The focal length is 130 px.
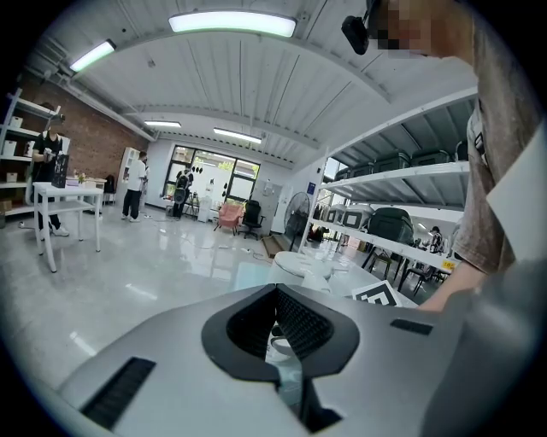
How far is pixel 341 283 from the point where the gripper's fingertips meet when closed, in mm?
938

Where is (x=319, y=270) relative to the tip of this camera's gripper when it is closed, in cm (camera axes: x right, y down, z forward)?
(8.3, 4.8, 13.2)

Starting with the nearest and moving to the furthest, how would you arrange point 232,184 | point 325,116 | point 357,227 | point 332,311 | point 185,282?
1. point 332,311
2. point 357,227
3. point 185,282
4. point 325,116
5. point 232,184

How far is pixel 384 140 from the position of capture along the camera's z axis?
823 millimetres

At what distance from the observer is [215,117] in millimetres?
2270

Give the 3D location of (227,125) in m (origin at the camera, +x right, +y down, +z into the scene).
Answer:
(-1.212, -2.497, 2.832)

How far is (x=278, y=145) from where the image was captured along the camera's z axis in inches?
137.37

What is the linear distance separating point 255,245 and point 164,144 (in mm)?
4913

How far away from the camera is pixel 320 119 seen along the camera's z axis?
1991mm

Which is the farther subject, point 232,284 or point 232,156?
point 232,156

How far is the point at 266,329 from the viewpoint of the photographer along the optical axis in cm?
8.4

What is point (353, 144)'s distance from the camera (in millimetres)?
1047

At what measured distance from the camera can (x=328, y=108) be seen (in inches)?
65.41

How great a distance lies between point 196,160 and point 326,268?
207.80 inches

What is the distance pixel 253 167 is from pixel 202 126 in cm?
214.4

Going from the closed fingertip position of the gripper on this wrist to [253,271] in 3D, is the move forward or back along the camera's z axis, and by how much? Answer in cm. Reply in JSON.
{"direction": "forward", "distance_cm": 61.5}

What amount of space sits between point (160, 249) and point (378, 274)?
4.21 m

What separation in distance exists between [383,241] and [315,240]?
4.56 m

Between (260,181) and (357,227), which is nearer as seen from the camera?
(357,227)

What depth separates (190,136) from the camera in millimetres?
3611

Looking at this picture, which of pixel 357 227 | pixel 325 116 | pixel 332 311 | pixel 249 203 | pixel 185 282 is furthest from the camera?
pixel 249 203

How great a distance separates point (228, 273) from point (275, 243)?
1.87m

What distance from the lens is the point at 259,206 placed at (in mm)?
4056

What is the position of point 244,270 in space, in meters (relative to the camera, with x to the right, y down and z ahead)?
(-0.176, 0.297, 0.720)

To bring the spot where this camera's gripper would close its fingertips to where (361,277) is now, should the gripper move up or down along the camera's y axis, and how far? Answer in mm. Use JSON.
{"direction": "down", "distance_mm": 488}

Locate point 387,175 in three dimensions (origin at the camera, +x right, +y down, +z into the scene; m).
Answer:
(0.741, -0.292, 0.657)
